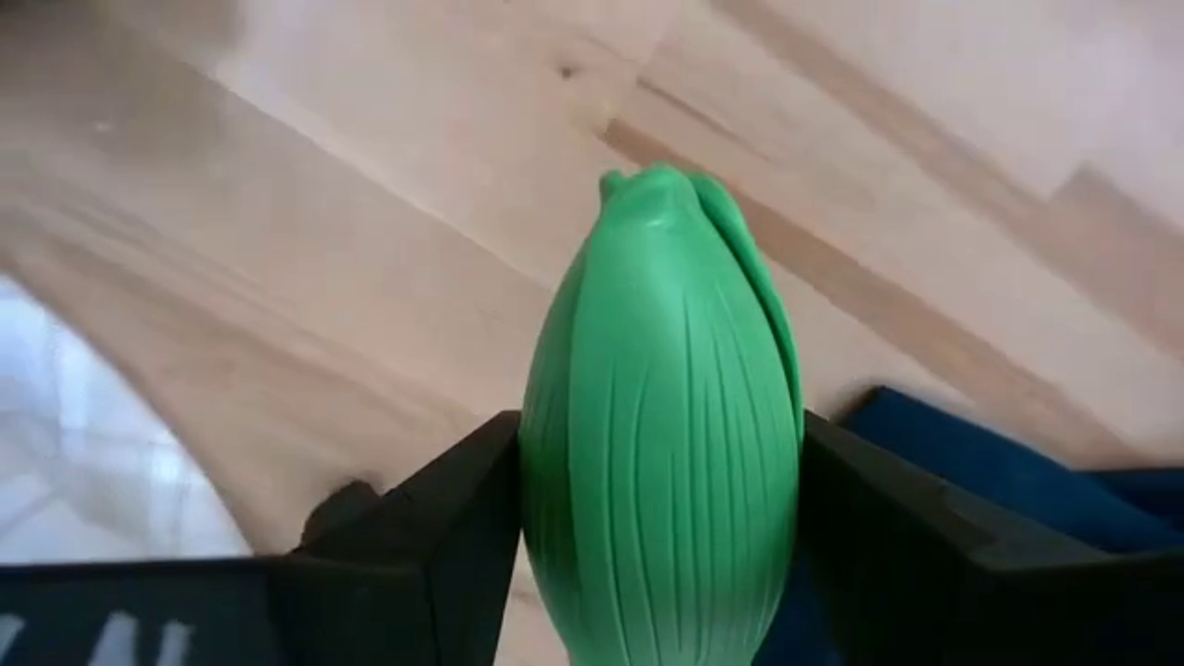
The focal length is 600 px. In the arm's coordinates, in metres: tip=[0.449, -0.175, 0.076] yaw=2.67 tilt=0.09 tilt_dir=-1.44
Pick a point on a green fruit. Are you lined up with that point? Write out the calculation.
Green fruit: at (661, 417)
Spot straight below the gripper: (661, 437)
Offset right in the image ≈ -0.001 m
Offset up in the image ≈ 0.016 m
Image right, in the arm's axes = (cos(yaw), sin(yaw)) = (cos(2.67), sin(2.67)) = (-0.891, 0.454)
Image up, in the arm's axes = (-sin(yaw), cos(yaw)) = (-0.454, -0.891)
Move = offset right × image right + offset up × image up = -0.001 × (-0.891, 0.454) + 0.016 × (-0.454, -0.891) = (-0.006, -0.015) m
Goal = tip + move = (0.449, -0.175) + (-0.006, -0.015) = (0.443, -0.190) m
Length of the move = √((-0.006)² + (-0.015)²) = 0.016 m
Lined up (within 0.02 m)? 0.016 < 0.02, so yes
